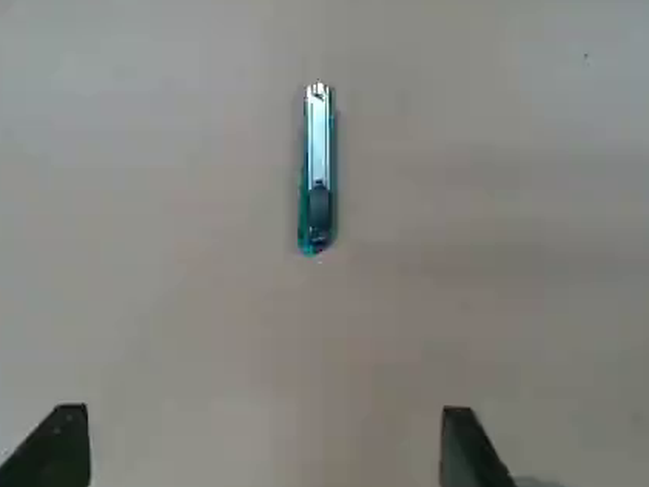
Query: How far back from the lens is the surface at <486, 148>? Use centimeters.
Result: 59.8 centimeters.
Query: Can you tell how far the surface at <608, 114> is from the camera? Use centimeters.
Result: 59.2 centimeters.
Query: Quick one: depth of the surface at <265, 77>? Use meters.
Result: 0.581 meters.
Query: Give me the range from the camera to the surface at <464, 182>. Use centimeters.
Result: 60.6 centimeters.
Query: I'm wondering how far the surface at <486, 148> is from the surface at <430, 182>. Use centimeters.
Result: 6.4 centimeters.
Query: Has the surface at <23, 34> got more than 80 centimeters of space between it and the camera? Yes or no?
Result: No.
